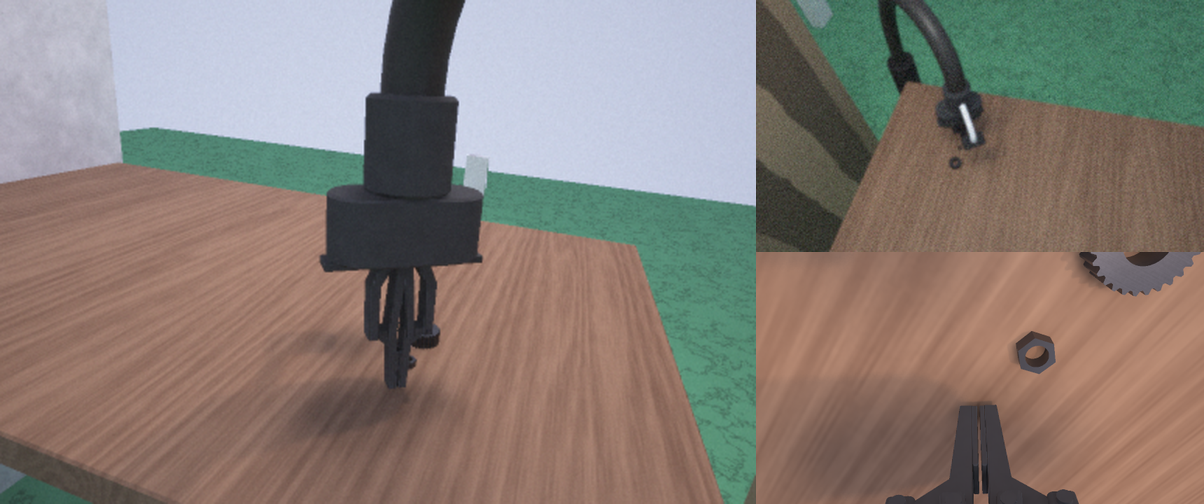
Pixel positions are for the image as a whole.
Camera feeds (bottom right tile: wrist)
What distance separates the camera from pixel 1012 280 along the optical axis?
11.3cm

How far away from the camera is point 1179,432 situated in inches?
5.92

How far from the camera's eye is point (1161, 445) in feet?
0.51

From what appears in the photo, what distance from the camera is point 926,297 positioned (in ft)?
0.38

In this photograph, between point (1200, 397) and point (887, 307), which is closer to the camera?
point (887, 307)

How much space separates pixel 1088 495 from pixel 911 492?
89 millimetres

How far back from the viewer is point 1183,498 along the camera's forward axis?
0.17m

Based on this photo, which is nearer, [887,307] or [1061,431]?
[887,307]

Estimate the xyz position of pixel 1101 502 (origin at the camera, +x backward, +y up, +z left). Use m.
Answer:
(-0.173, -0.065, -0.063)

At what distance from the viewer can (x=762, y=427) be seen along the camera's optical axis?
0.458 feet

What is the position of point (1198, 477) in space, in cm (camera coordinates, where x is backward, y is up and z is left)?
(-16.6, -4.9, -10.9)

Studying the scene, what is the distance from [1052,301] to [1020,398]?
0.135ft

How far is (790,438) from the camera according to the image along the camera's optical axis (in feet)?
0.47

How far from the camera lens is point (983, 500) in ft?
0.55

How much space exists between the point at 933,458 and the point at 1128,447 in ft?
0.29

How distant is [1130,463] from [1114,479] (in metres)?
0.01
